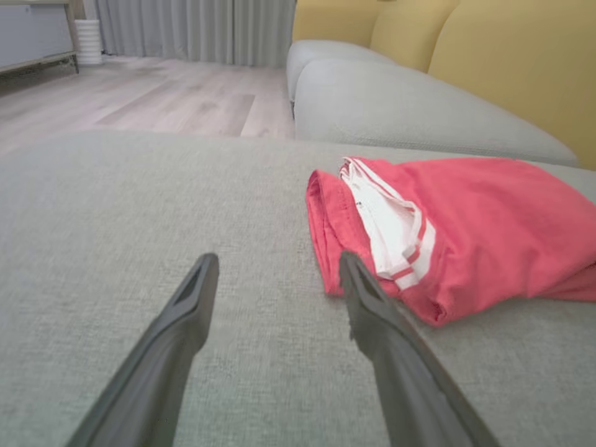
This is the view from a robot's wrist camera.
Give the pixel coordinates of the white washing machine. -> white washing machine not found
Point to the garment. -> (476, 230)
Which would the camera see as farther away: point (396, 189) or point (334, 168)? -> point (334, 168)
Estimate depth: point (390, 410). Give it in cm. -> 7.0 cm
